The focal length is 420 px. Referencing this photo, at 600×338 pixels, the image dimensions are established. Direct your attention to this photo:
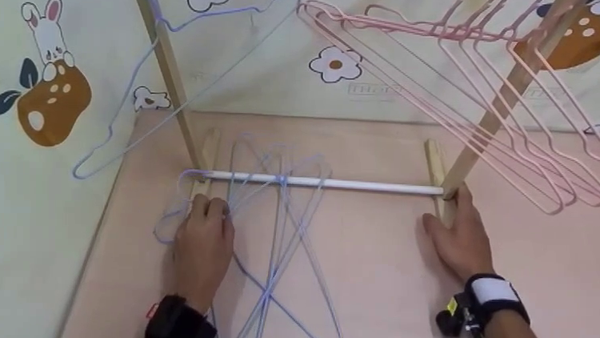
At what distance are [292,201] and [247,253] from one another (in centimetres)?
11.9

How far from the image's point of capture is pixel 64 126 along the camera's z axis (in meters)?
0.563

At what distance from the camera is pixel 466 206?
0.696m

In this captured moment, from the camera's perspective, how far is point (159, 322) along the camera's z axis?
0.511 metres

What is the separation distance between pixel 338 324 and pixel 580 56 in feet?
1.741

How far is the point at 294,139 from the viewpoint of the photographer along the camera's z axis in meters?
0.817

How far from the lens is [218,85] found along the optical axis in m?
0.749

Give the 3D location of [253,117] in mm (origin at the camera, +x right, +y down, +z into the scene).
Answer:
(-95, -103, 832)

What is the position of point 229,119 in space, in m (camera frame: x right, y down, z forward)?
(-0.143, -0.099, 0.825)

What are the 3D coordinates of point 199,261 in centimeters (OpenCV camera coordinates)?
(-13.3, 12.0, 54.9)

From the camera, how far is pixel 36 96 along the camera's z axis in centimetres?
49.0

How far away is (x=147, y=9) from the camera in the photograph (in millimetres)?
422

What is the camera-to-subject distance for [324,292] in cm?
67.1

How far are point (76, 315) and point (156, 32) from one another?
45.7cm

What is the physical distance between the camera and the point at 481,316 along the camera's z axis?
0.577m
